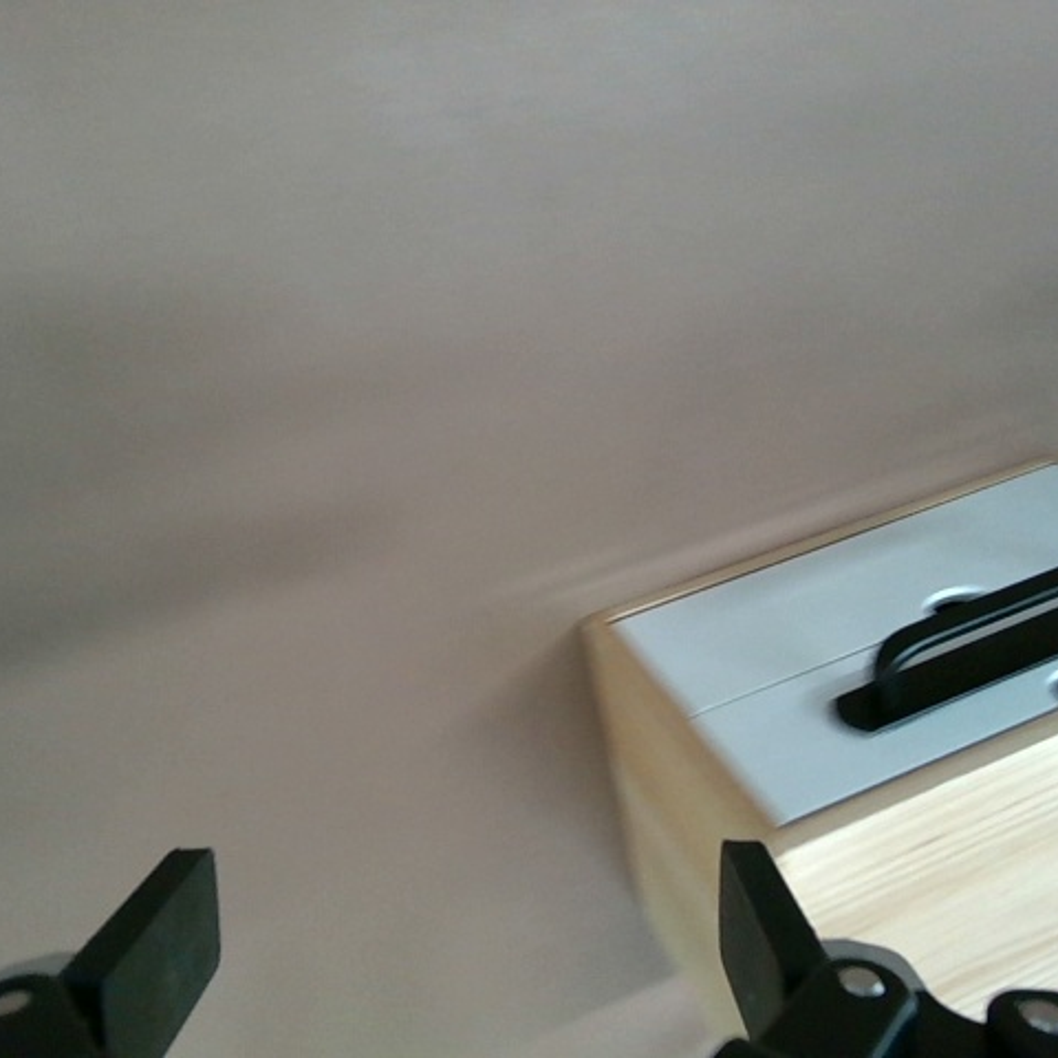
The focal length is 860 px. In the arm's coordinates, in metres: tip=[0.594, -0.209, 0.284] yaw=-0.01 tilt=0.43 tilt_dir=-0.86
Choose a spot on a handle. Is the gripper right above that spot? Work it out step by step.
Handle: pixel (1026, 635)
Where the gripper would land: (329, 442)
Gap right in the picture ~ 0.290 m
Gap up in the picture ~ -0.078 m
Picture right, in the arm's axes = (cos(yaw), sin(yaw)) = (cos(-0.01), sin(-0.01)) = (1.000, -0.010)
Picture up, in the arm's axes = (-sin(yaw), cos(yaw)) = (0.010, 1.000)
Move = gap right * picture right + gap up * picture up = 0.290 * (1.000, -0.010) + (-0.078) * (0.010, 1.000) = (0.289, -0.081) m
New position = tip + move = (0.594, -0.209) + (0.289, -0.081) = (0.883, -0.290) m
Distance to move = sqrt(0.289**2 + (-0.081)**2) = 0.300 m
Lined up (within 0.02 m)? 0.300 >= 0.02, so no
